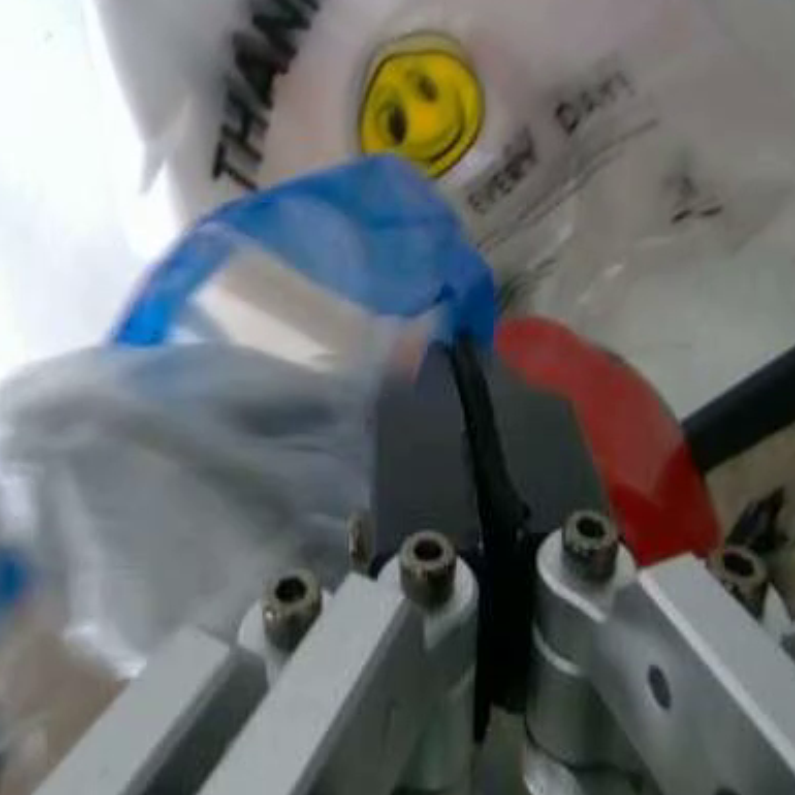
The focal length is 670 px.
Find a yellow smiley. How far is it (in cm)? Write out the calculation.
Pixel: (420, 114)
Opposite edges: (366, 81), (481, 121)
Apparent size = √((481 - 366)² + (121 - 81)²) = 122 px
True size ≈ 6.9 cm
Distance from the camera = focal length · true size / apparent size = 670 · 6.9 / 122 = 37.9 cm
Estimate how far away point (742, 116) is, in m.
0.28
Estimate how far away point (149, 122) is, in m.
0.35
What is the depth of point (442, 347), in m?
0.14
